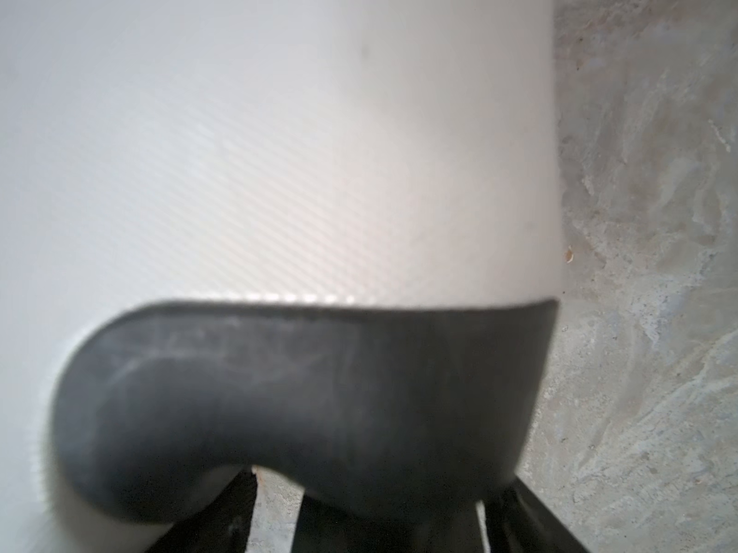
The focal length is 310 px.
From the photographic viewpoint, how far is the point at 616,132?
24.5 centimetres

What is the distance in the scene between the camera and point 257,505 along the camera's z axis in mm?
271

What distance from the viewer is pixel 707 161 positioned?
9.51 inches

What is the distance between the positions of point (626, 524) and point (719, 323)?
0.170 metres

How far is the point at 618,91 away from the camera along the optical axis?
0.244m

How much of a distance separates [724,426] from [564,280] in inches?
6.62

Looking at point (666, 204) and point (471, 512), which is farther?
point (666, 204)

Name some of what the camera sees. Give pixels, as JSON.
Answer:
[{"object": "black corner guard", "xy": [317, 406]}]

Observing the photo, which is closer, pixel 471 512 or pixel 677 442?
pixel 471 512

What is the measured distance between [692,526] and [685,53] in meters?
0.345

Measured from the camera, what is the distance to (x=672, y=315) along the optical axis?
0.808ft

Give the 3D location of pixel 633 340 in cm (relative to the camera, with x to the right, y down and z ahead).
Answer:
(20.9, 4.8, 24.8)

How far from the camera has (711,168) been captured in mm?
242

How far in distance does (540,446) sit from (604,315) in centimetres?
11.2

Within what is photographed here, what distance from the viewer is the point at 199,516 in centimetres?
6.5

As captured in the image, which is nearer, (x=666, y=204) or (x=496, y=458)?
(x=496, y=458)

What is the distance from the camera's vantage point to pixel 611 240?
9.73 inches

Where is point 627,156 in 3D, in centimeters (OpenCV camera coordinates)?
(19.3, -8.3, 24.5)
